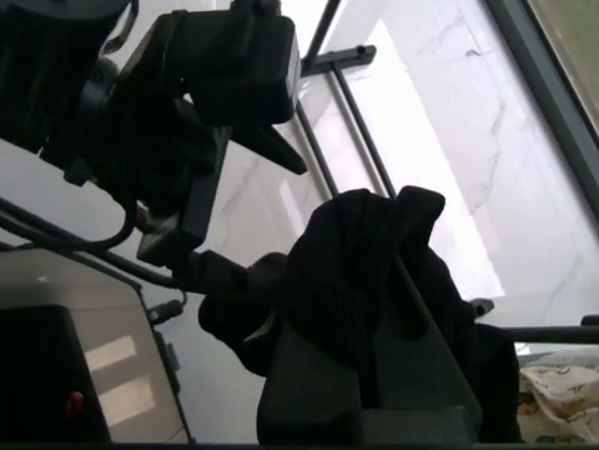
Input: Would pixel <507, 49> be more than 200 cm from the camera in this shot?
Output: No.
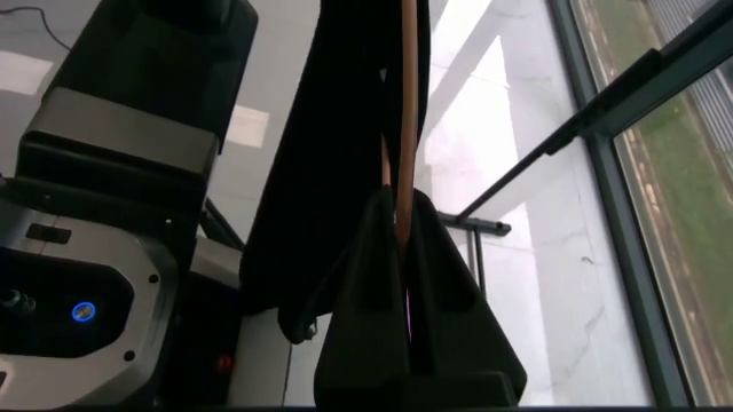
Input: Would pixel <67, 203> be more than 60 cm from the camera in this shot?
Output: No.
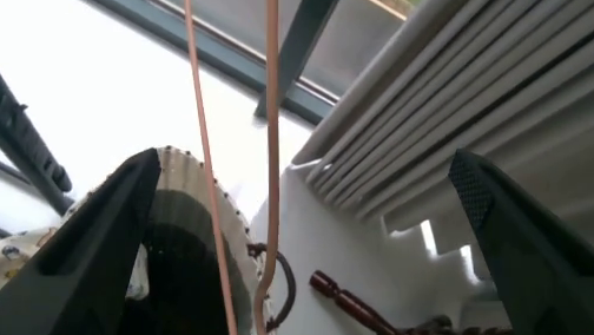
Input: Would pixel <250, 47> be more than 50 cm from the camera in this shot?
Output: Yes.
